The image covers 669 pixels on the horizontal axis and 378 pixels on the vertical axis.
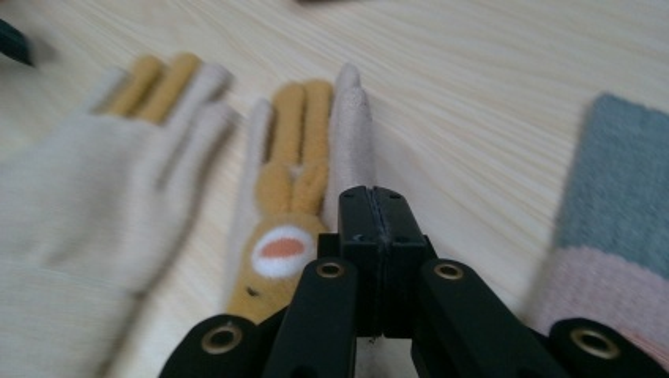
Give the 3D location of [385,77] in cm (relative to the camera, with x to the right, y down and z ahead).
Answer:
(3.2, -6.9, 21.4)

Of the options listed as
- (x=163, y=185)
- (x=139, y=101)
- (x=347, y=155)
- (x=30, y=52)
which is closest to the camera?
(x=347, y=155)

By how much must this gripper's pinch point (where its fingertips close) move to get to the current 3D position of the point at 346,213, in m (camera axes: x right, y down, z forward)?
(-0.006, 0.000, -0.022)

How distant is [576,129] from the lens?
18.7 cm

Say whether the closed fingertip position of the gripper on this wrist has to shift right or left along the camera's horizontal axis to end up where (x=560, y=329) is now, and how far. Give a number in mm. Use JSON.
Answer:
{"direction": "right", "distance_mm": 29}

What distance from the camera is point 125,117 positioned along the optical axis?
0.617 feet

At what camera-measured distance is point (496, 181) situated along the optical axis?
17.5 cm

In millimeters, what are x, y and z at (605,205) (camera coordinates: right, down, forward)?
(123, 8, 154)

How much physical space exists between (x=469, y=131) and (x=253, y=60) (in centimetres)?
14.6

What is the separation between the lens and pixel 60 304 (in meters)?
0.14

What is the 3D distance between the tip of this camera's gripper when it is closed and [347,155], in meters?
0.04

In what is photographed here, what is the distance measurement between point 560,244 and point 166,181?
0.19 m

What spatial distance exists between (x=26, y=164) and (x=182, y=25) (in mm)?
149

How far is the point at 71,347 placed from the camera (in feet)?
0.45

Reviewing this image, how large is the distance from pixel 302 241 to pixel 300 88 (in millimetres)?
118

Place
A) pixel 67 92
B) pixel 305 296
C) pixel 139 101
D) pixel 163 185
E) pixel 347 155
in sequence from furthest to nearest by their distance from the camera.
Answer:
pixel 67 92
pixel 139 101
pixel 163 185
pixel 347 155
pixel 305 296

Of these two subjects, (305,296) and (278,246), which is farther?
(278,246)

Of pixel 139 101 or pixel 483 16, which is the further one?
pixel 483 16

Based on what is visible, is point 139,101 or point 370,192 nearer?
point 370,192

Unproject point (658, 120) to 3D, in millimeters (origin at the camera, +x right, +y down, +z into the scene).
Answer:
(170, -36, 179)

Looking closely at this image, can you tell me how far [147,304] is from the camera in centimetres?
15.4

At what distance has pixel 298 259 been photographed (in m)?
0.11

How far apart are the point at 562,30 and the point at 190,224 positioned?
25.9 centimetres

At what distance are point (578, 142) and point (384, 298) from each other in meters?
0.17

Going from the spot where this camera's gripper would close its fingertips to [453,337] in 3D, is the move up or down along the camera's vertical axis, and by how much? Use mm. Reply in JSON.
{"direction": "down", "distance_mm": 17}

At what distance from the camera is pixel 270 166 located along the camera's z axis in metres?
0.17

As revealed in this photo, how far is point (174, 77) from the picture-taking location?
0.685 ft
